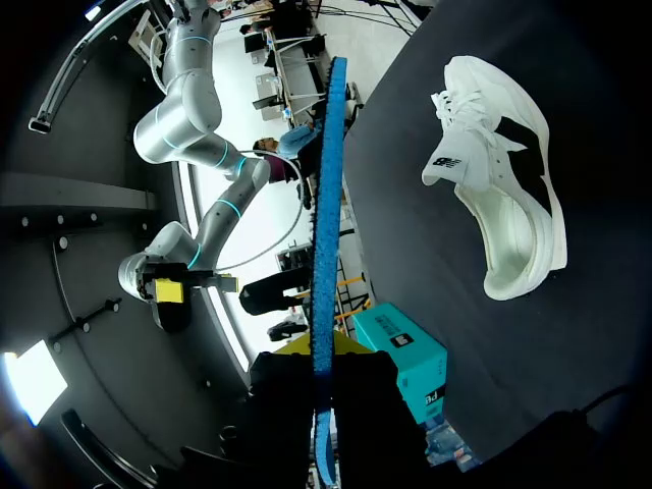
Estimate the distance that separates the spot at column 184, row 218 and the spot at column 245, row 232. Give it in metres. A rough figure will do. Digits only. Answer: 1.0
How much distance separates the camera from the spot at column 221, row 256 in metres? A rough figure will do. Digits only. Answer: 3.1
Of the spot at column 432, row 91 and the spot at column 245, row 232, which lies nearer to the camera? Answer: spot at column 432, row 91
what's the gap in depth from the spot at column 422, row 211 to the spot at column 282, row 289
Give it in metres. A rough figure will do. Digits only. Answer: 1.9
